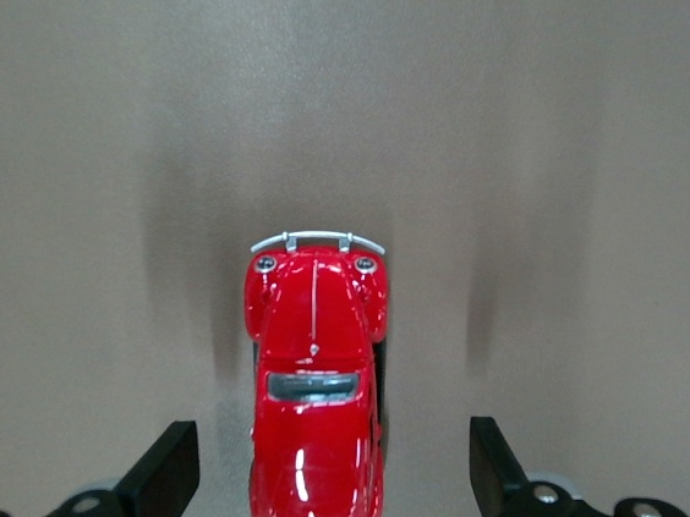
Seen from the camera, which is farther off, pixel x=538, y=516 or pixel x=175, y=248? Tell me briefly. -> Pixel x=175, y=248, I'd say.
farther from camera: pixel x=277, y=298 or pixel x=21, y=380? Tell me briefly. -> It's pixel x=21, y=380.
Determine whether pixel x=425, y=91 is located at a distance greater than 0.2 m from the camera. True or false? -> false
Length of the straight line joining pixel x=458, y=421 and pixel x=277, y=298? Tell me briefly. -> Straight line: 0.086 m.
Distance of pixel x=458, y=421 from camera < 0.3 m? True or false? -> true
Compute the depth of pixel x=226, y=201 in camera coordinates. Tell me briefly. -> Pixel x=226, y=201 sits about 0.162 m away.
